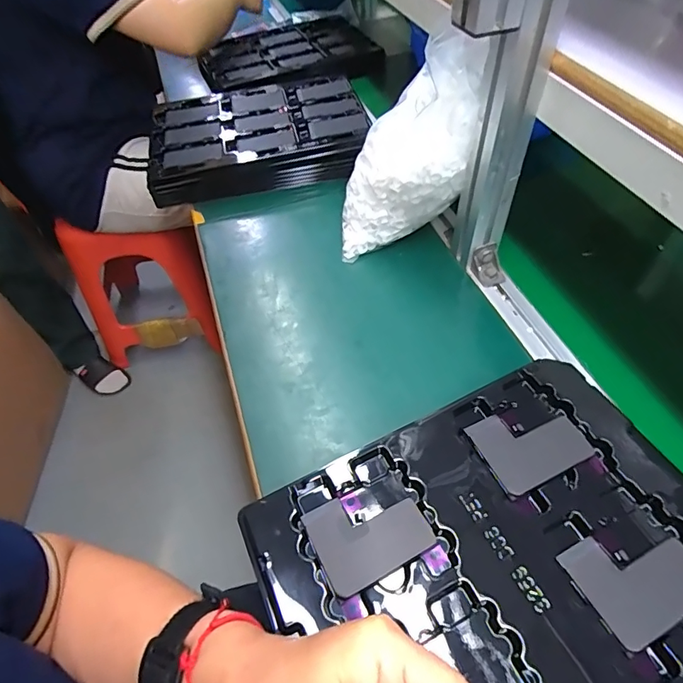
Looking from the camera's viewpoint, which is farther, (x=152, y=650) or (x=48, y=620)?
(x=48, y=620)

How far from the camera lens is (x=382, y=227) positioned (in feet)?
1.766

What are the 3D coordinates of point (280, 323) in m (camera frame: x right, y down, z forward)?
(-0.068, -0.020, 0.508)

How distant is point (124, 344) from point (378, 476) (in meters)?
1.123

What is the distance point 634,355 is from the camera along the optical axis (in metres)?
0.819

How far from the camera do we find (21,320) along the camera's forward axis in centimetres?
111.9

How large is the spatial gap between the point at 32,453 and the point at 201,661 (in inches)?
48.93

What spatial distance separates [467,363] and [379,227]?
0.626 ft

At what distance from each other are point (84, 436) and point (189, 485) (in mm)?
322

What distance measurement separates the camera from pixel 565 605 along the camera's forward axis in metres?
0.274

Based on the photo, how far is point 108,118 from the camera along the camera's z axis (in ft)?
2.983

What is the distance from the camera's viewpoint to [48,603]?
0.295 meters

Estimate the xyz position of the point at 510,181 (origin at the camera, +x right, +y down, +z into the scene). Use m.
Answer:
(0.171, -0.162, 0.462)

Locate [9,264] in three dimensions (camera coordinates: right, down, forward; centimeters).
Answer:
(-75.1, -17.5, 102.8)

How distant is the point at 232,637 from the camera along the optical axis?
24.9 centimetres

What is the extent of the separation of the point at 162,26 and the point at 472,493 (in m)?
0.902

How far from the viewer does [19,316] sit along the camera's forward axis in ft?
3.634

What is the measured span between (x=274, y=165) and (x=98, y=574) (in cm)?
52.4

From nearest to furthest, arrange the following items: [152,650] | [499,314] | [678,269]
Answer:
1. [152,650]
2. [499,314]
3. [678,269]

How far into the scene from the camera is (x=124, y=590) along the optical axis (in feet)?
1.007

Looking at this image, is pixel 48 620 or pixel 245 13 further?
pixel 245 13

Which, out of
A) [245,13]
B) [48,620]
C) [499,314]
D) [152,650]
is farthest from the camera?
[245,13]

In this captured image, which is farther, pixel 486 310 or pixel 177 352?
pixel 177 352
